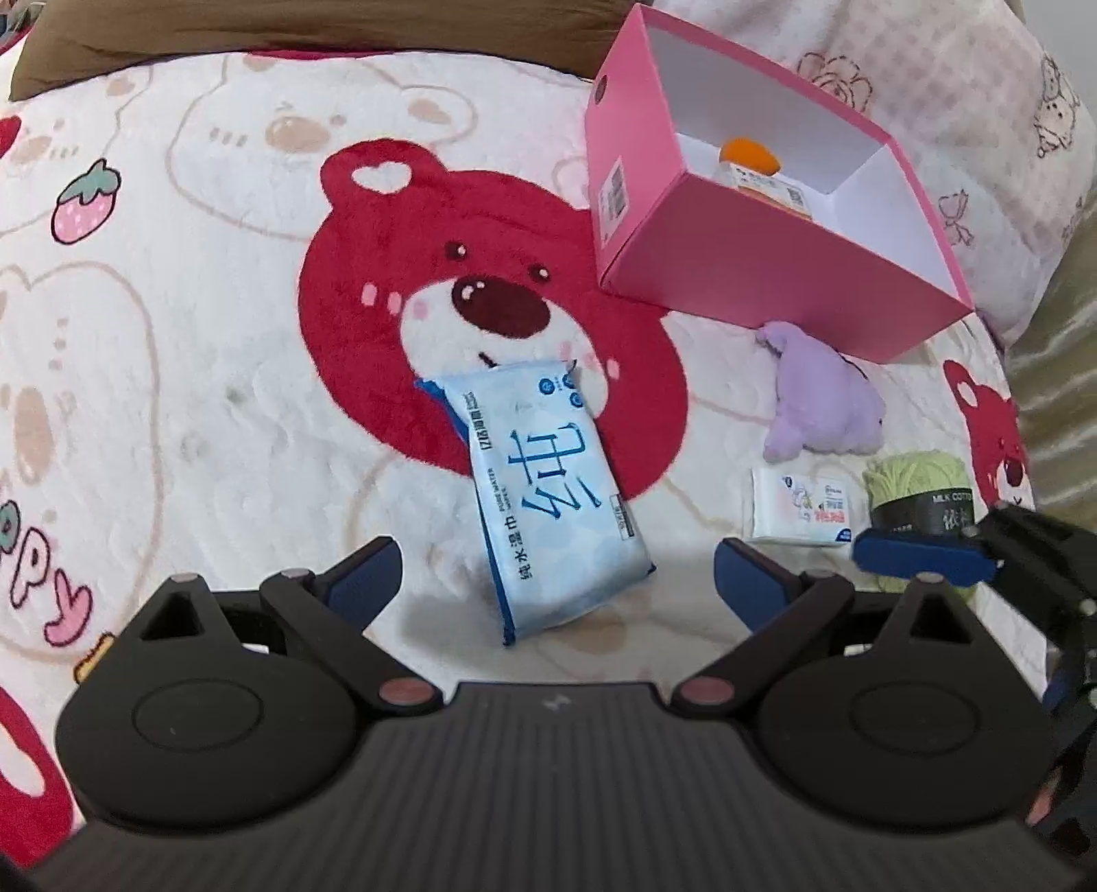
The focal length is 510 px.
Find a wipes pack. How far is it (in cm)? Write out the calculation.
Pixel: (549, 495)
Edges: (499, 365), (582, 614)
Apparent size = √((582 - 499)² + (614 - 365)²) = 262 px
Real size ≈ 11.9 cm
Depth = focal length · real size / apparent size = 510 · 11.9 / 262 = 23.2 cm
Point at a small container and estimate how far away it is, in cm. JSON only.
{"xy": [760, 178], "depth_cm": 35.8}
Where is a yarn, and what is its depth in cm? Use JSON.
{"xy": [919, 480], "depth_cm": 26.9}
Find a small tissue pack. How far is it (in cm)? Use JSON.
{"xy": [802, 507], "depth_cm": 27.2}
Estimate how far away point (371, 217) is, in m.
0.27
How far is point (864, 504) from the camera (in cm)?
31.3
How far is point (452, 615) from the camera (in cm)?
20.3
